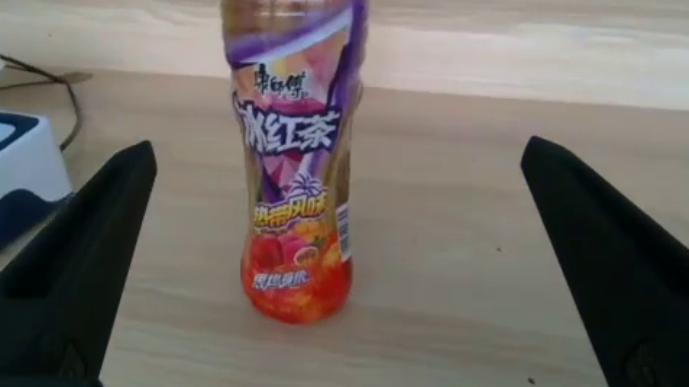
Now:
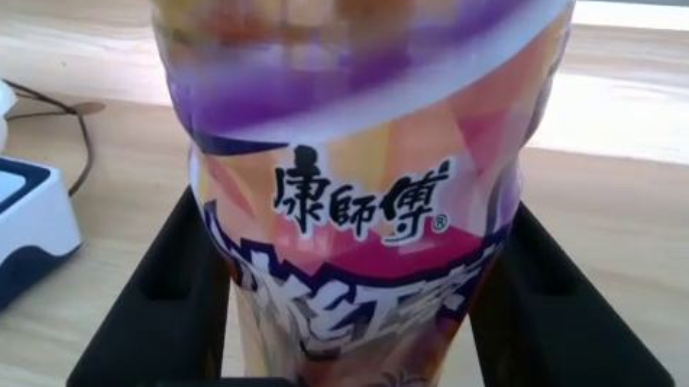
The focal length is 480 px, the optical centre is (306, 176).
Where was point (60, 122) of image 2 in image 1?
[48, 90]
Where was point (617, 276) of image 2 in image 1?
hidden
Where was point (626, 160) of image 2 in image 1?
[600, 107]
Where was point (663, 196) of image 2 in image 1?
[633, 137]
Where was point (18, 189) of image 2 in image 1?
[8, 135]
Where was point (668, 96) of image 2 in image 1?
[638, 42]
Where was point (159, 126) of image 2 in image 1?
[144, 91]
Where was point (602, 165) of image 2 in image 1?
[577, 113]
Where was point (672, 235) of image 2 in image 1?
[639, 170]
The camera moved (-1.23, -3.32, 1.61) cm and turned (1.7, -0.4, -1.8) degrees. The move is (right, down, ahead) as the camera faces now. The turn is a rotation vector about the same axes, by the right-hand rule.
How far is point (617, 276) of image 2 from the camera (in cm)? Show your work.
Same point in image 1: hidden, so can't triangulate
Depth ≈ 35.7 cm
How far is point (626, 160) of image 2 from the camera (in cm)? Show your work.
Same point in image 1: (600, 107)
Lens distortion: small
With the camera's turn undone = (600, 107) rotated by (-1.7, 0.4, 1.8) degrees = (605, 131)
Disparity in y = 131 − 160 = -29 px
Pixels from centre = 131 − 176 = -45 px
Depth = (focal length × move down − pixels from centre × move ahead) / disparity = (480 × (-3.32) − (-45) × 1.61) / (-29) = (-1593.6 − (-72.45)) / (-29) = -1521.15 / (-29) = 52.5 cm
